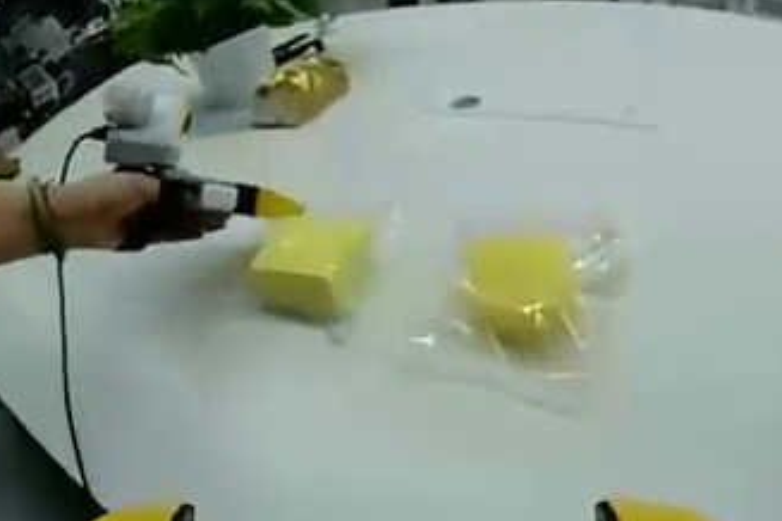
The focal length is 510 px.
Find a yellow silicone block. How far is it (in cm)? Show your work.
Position in the image: (312, 259)
Opposite edges: (252, 264), (366, 271)
Size in pixels = sqrt((366 - 252)^2 + (271 - 264)^2) = 114 px
True size: about 9.4 cm
Distance = focal length * true size / size in pixels = 510 * 9.4 / 114 = 42.1 cm
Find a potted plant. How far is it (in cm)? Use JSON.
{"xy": [206, 8], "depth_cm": 67.9}
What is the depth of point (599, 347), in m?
0.314
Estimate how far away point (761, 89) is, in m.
0.517
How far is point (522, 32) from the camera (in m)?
0.822
